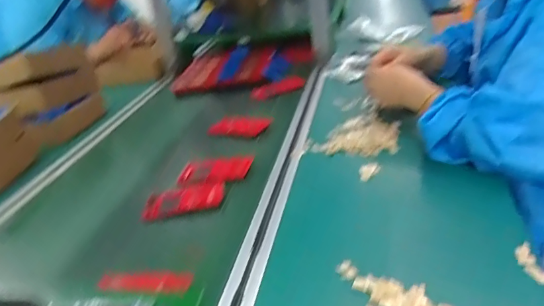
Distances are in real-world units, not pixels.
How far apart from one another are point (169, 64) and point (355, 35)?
58.9 centimetres

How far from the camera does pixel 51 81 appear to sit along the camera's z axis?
1.039 metres

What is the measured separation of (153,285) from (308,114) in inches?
20.49

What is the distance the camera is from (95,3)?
1.464 meters

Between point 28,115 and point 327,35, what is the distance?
2.526ft

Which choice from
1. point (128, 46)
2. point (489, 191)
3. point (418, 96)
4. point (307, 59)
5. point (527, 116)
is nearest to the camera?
point (527, 116)

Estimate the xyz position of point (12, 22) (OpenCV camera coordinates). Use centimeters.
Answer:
(-85.4, -42.8, 158.6)

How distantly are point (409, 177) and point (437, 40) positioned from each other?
44.6cm

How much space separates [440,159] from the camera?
2.423 ft

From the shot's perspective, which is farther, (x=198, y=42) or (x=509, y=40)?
(x=198, y=42)

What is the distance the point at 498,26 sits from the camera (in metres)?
0.760

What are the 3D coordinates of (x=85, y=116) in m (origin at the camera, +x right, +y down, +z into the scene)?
(-0.420, -0.083, 1.085)

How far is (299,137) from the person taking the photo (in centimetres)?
93.1

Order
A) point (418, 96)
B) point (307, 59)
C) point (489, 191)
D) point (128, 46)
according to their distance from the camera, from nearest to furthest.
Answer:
point (489, 191), point (418, 96), point (307, 59), point (128, 46)

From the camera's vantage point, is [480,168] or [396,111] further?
[396,111]

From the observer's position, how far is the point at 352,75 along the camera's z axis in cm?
112.1

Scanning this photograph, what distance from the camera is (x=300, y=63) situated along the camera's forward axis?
1.367 meters

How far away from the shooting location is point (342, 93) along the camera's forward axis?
1026 mm

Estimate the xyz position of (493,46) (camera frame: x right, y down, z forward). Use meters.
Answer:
(0.347, -0.166, 0.756)

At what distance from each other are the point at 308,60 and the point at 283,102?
34.0 centimetres

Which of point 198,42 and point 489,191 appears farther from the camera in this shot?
point 198,42

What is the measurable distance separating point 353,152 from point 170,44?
0.789m

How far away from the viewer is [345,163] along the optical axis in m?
0.782
